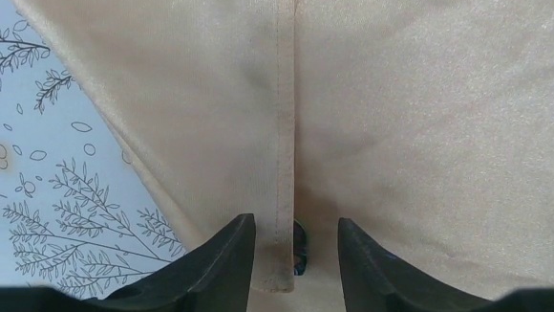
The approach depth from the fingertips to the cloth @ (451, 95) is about 3.1 cm.
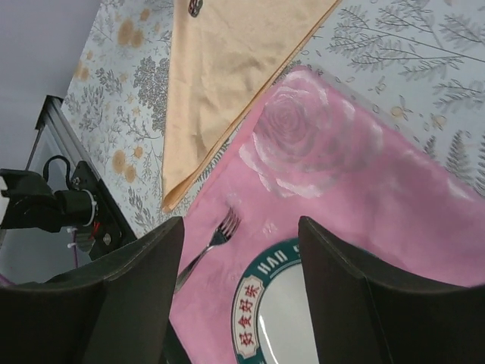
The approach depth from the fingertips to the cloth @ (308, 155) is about 12.6 cm.
